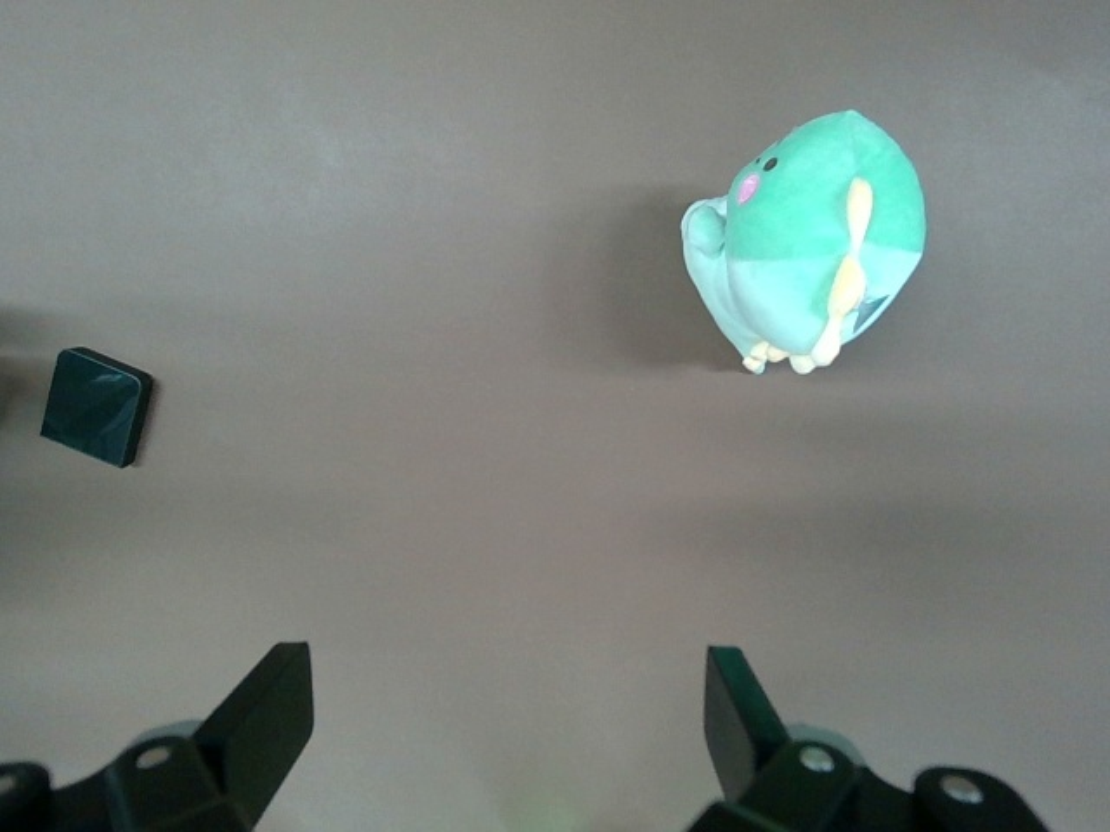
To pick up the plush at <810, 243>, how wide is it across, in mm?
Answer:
It measures about 108 millimeters.
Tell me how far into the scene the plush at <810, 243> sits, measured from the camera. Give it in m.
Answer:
Its depth is about 0.340 meters.
